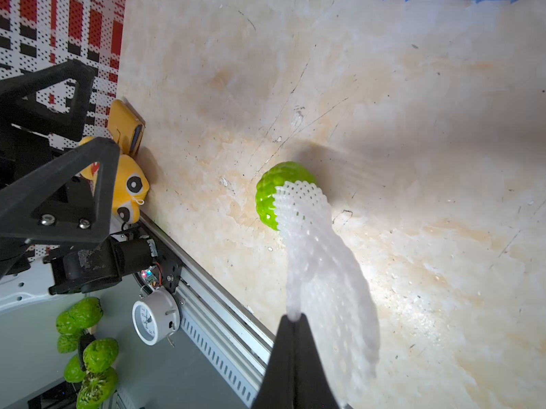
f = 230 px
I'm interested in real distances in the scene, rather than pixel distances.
Operator: So how far is the spot at pixel <288, 307> from the spot at pixel <227, 190>?
Robot: 291 mm
Operator: Is the spot at pixel <288, 307> further away from the camera than the spot at pixel <171, 133>?
Robot: No
Operator: Now determine: the spot at pixel <181, 24> or the spot at pixel <244, 52>, which is farther from the camera?
Robot: The spot at pixel <181, 24>
Operator: is the camera less than 100 mm away from the spot at pixel <445, 258>
Robot: No
Operator: I need the depth offset of the spot at pixel <80, 378> relative to the spot at pixel <227, 190>, please.
Robot: 349 mm
Operator: How far is the spot at pixel <181, 24> to the spot at pixel <171, 133>?
Robot: 177 mm
